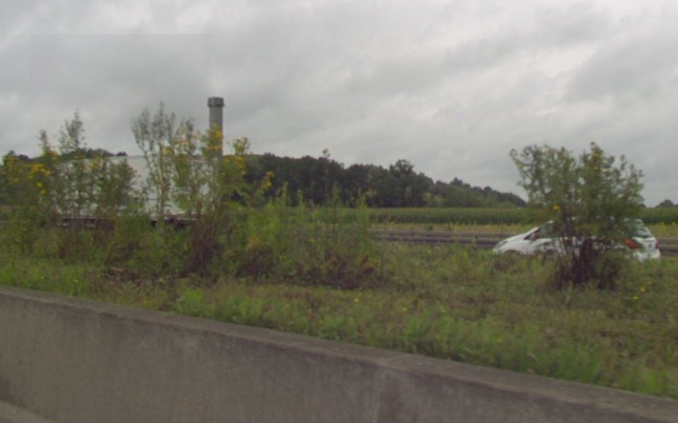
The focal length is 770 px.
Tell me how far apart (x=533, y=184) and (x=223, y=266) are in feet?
9.21

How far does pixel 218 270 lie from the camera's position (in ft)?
21.0

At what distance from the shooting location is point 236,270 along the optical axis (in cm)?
637

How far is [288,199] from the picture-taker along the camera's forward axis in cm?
620

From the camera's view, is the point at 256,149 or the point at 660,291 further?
the point at 256,149

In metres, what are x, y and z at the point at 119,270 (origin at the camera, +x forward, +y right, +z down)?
(6.76, -1.85, 0.49)

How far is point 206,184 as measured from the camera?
6.81 meters

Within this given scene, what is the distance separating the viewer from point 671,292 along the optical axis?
14.4 ft

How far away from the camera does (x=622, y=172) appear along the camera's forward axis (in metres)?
4.49

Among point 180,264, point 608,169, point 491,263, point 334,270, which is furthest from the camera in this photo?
point 180,264

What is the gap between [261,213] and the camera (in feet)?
22.1

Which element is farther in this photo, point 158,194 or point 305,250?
point 158,194

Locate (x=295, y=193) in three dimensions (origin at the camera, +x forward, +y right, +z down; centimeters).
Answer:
(649, -35, -15)

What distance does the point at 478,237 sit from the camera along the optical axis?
17.5 ft

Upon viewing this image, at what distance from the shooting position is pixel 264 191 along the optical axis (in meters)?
6.62

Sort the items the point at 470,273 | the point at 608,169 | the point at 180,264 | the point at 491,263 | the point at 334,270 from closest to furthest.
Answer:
the point at 608,169, the point at 470,273, the point at 491,263, the point at 334,270, the point at 180,264

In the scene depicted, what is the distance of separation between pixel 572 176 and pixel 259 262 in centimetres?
291

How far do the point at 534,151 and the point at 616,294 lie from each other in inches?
42.5

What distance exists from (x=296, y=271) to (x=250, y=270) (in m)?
0.41

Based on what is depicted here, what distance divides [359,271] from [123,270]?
284 centimetres

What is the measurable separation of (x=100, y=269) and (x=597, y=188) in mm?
4862

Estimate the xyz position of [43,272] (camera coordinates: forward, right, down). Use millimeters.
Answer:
(6835, -2502, 499)

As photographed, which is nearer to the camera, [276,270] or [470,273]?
[470,273]
